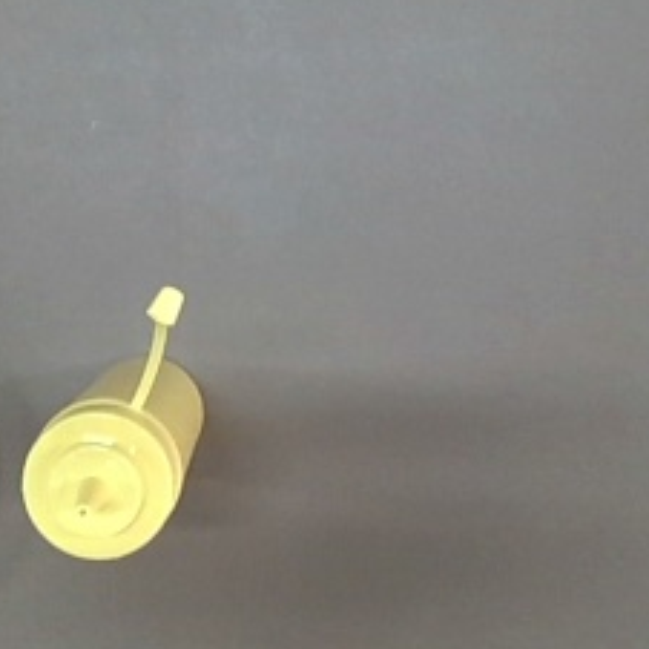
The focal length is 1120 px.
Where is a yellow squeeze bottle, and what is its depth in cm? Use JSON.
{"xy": [104, 469], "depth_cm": 43.8}
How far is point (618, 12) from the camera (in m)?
0.590
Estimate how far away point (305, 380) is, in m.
0.606
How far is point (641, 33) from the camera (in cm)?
59.0
